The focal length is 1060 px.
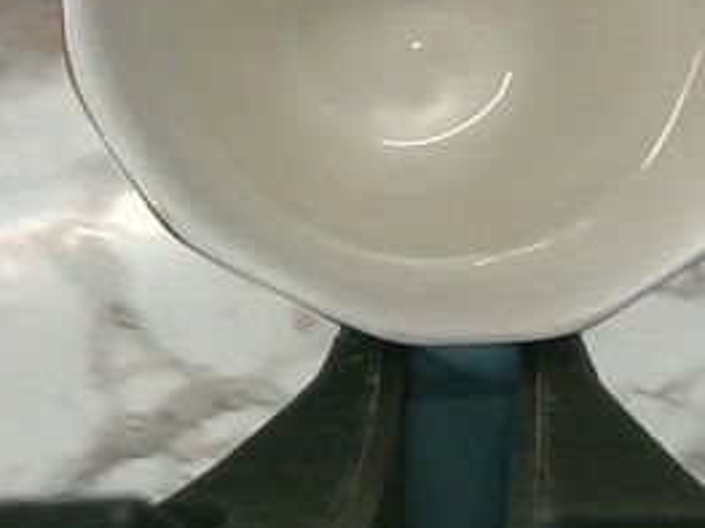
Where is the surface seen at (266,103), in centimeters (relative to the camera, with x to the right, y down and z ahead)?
(-1.0, -2.0, 13.1)

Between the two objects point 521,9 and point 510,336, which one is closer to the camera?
point 510,336

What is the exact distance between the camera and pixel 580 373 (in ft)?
0.360

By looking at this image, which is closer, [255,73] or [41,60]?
[255,73]

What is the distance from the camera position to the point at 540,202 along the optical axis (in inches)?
5.06

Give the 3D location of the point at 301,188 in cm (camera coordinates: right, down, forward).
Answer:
(-0.6, -0.9, 12.8)

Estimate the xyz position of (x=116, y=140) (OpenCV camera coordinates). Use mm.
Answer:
(-23, -12, 109)

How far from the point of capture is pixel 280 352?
389 millimetres

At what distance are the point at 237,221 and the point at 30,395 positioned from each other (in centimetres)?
32.3

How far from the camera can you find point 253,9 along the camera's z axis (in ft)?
0.424

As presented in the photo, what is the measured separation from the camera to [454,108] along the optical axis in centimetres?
14.1

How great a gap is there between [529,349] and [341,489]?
0.039m

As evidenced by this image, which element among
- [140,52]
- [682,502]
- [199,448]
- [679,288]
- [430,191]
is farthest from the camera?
[199,448]

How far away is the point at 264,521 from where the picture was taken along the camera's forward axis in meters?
0.079

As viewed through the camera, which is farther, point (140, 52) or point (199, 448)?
point (199, 448)

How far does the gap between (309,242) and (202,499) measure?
0.043 meters

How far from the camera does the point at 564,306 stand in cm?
11.5

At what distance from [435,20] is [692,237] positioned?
0.161ft

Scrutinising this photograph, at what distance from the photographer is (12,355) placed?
41.9cm

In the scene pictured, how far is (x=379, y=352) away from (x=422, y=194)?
0.025 meters

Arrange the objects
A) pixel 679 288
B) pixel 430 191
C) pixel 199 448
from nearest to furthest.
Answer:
pixel 430 191 → pixel 679 288 → pixel 199 448

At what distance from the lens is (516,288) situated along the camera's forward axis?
0.393 ft

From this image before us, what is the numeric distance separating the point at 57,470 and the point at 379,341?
12.56 inches
